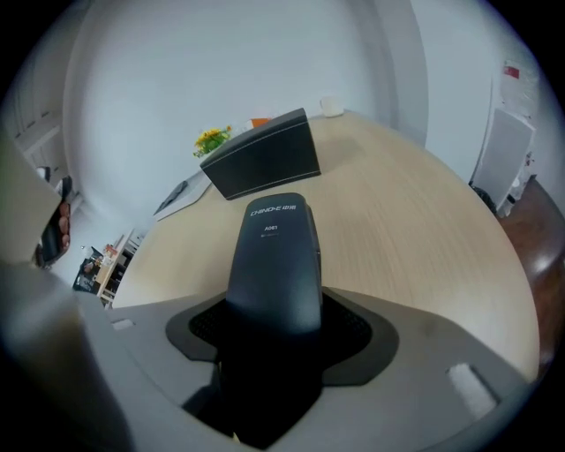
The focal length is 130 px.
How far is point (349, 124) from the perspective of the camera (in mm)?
351

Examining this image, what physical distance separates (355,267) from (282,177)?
184 millimetres

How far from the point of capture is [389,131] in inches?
9.57

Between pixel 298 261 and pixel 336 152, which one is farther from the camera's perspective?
pixel 336 152

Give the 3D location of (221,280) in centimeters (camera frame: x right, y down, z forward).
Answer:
(-8.1, 7.3, 15.8)

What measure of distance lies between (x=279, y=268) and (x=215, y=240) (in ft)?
0.56

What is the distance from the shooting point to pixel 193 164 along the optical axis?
31.04 inches

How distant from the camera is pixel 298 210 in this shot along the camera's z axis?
0.356 feet

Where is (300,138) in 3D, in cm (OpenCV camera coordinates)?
(2.5, -12.4, 17.0)

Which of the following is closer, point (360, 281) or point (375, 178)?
point (360, 281)

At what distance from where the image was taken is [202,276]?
6.85 inches

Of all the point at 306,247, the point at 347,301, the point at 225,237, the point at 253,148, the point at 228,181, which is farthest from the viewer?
the point at 228,181

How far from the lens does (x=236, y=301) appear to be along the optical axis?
0.08m

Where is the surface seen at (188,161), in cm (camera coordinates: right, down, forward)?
(-66.4, -44.7, 76.8)

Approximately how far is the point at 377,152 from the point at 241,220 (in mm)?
285

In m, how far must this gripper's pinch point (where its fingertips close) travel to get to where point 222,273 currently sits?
0.10

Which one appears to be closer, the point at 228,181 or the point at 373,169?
the point at 373,169

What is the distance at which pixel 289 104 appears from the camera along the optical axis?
0.56m

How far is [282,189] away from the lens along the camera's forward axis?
234 mm

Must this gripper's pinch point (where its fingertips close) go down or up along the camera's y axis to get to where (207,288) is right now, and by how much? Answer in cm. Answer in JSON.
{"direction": "down", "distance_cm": 3.4}

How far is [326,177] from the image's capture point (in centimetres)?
21.0

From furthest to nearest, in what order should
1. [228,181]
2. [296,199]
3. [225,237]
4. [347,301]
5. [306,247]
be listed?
[228,181], [225,237], [296,199], [306,247], [347,301]

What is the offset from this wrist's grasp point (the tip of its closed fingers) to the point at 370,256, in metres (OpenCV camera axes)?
(0.089, -0.023, 0.004)

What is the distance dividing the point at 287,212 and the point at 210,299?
87 mm

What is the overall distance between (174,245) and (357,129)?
22.77 inches

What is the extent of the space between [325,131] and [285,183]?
28.9 cm

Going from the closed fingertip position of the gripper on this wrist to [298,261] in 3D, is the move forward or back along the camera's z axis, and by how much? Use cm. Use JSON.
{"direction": "back", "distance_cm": 1.9}
